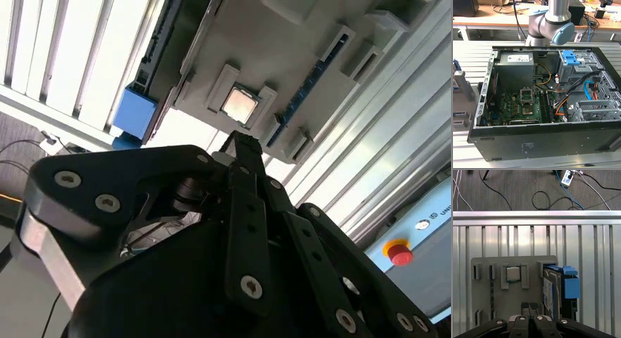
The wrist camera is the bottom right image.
| the small square silver chip located at (514, 273) width across | 3.1 centimetres |
| distance from camera to the flat grey plastic fixture located at (483, 289) | 33.0 centimetres |
